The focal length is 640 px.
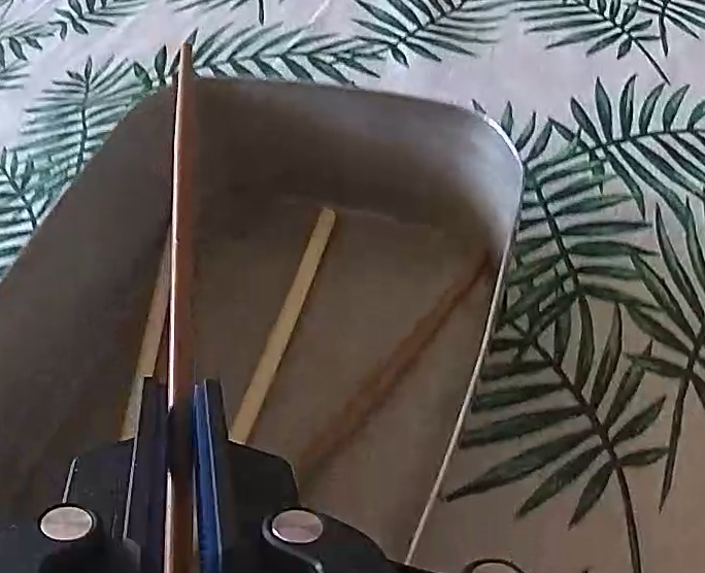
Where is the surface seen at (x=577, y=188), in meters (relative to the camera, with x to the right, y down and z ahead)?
(0.084, -0.034, 0.222)

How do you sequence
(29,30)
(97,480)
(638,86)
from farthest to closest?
(29,30), (638,86), (97,480)

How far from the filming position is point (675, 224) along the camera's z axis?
20.9cm

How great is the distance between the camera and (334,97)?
18.5 centimetres

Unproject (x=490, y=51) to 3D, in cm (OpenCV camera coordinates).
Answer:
(6.8, -10.5, 27.5)

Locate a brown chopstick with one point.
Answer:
(179, 209)

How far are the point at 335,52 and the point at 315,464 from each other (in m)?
0.194

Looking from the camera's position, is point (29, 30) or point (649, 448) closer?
point (649, 448)

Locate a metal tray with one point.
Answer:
[20, 292]

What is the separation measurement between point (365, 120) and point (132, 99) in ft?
0.473

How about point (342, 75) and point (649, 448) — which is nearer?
point (649, 448)

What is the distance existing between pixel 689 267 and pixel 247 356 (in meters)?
0.153

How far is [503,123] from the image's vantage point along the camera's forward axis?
246 millimetres

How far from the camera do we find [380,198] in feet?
0.680

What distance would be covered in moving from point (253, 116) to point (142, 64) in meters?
0.138

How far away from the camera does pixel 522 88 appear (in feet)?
0.845

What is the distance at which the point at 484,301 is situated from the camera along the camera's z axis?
195 mm

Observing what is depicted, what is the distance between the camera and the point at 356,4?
30.9 centimetres

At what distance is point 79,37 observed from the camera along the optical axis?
323 millimetres
